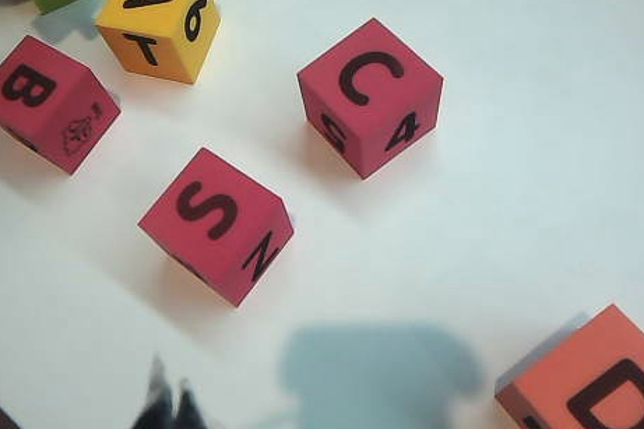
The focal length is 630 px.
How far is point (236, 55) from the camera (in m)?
0.397
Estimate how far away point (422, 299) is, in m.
0.312
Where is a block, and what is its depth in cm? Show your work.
Pixel: (369, 90)
Edges: (321, 133), (421, 58)
Size in the image = √((421 − 321)² + (133 − 58)²) = 125 px
True size ≈ 6.6 cm
Distance from the camera = focal length × true size ÷ size in the image = 630 × 6.6 ÷ 125 = 33.3 cm
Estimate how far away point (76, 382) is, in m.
0.331
